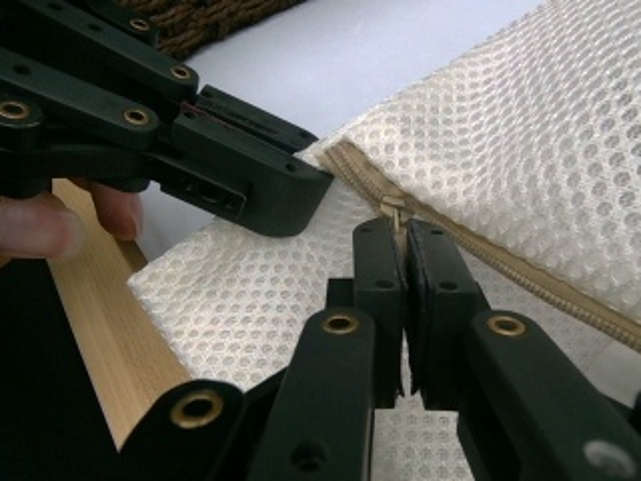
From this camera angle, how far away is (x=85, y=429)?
0.142 meters

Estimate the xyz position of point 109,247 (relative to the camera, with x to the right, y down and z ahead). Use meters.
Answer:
(-0.084, 0.003, 0.183)

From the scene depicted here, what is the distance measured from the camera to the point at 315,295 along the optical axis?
116 millimetres

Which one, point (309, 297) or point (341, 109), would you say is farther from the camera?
point (341, 109)

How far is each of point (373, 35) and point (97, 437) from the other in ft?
0.732

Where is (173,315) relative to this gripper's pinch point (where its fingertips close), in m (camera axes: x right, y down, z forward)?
(-0.059, 0.014, 0.011)

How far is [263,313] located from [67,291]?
9.9cm

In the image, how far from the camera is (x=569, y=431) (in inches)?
1.80

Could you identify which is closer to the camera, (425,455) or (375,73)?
(425,455)

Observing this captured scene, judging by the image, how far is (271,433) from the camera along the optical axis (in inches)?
1.95

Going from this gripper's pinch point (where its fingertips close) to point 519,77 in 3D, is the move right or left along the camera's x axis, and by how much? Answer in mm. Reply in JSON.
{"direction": "right", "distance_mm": 31}

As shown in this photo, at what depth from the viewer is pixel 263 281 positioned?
0.389 ft

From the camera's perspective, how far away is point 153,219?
0.191 metres

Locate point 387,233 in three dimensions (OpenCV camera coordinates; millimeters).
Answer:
(15, -2, 94)

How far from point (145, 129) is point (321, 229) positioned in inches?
1.88

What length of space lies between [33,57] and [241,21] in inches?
6.48

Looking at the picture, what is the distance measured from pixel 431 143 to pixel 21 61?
0.309 feet

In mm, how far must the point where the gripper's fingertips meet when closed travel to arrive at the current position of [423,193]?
23

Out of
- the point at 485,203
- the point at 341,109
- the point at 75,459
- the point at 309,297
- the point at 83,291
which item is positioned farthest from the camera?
the point at 341,109

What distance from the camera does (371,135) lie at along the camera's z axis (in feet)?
0.323

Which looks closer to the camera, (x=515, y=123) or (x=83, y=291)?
(x=515, y=123)

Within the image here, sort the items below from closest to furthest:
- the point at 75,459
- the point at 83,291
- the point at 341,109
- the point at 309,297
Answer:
the point at 309,297
the point at 75,459
the point at 83,291
the point at 341,109

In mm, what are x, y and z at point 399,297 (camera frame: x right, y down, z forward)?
(14, 10, 75)

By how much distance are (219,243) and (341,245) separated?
38 millimetres

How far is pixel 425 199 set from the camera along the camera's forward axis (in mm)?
97

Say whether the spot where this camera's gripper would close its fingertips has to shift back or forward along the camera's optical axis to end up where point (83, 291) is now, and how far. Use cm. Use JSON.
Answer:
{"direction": "forward", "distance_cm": 6.0}

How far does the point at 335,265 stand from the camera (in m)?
0.115
